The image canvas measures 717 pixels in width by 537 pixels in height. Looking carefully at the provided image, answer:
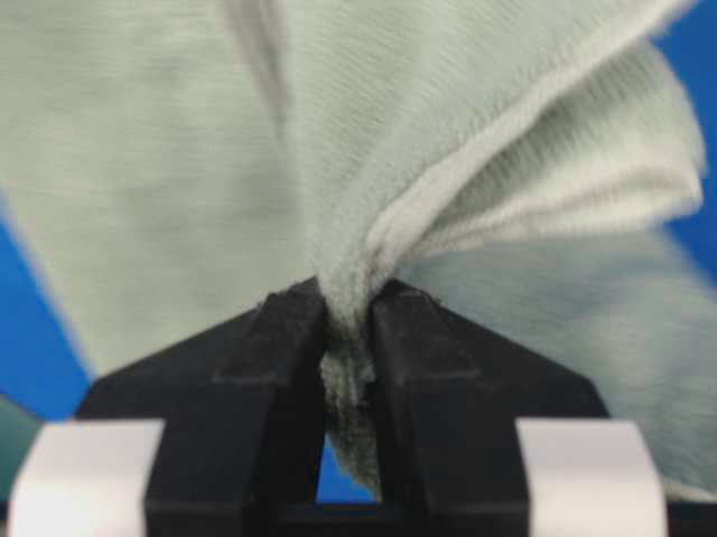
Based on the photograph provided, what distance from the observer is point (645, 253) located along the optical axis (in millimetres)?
241

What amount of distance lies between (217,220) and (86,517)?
0.180 meters

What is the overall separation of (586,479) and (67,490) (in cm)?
6.6

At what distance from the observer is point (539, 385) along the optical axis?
10.9 cm

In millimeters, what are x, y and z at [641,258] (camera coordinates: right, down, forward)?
(100, -2, 241)

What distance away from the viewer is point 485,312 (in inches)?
9.30

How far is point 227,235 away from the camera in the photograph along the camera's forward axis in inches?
10.26

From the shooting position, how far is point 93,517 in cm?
8.5

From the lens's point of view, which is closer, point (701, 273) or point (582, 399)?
point (582, 399)

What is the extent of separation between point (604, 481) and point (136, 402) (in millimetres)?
67

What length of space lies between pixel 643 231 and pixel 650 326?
0.033 metres

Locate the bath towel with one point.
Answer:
(471,147)

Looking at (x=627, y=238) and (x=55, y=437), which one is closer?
(x=55, y=437)

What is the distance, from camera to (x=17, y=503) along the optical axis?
8.8cm

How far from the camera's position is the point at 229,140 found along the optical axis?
248 millimetres

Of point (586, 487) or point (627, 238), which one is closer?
point (586, 487)

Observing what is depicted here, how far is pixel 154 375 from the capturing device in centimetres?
11.5

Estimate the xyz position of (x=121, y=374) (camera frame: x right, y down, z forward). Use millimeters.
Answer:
(-36, 18, 114)
